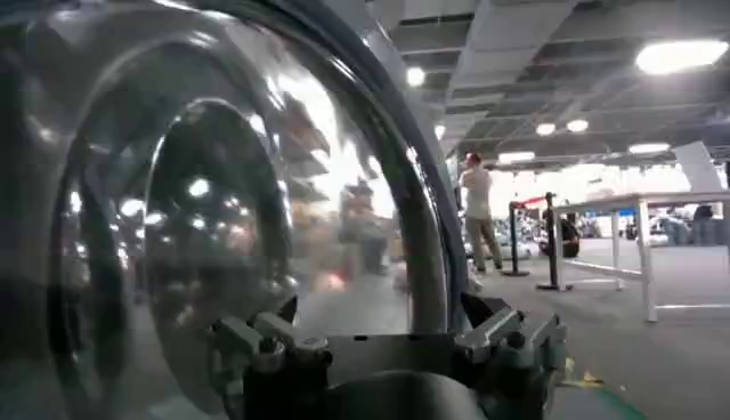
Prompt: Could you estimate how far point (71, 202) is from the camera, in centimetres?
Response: 24.1cm.

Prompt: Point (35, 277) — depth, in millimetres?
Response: I'd estimate 263mm.

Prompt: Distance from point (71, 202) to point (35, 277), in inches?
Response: It comes to 2.8in.

